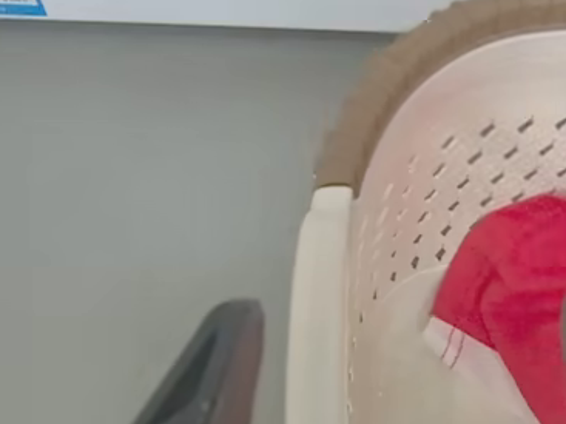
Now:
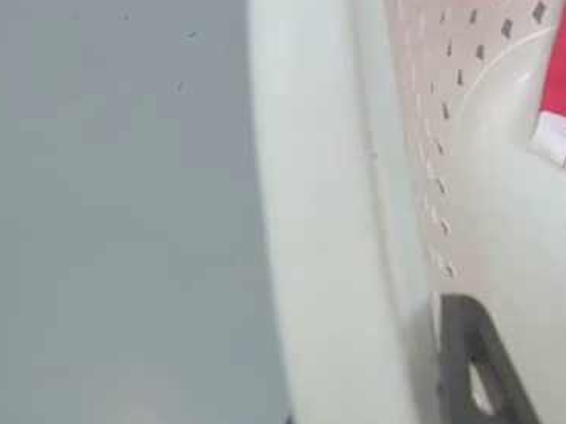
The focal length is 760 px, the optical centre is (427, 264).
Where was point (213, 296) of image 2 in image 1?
out of view
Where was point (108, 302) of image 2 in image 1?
out of view
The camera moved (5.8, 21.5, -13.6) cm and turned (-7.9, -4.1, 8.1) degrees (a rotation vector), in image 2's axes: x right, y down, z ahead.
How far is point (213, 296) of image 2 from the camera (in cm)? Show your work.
Same point in image 1: out of view, so can't triangulate
Depth by eye ≈ 39.6 cm
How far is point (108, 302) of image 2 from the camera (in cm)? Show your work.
Same point in image 1: out of view, so can't triangulate
Depth by eye ≈ 39.1 cm
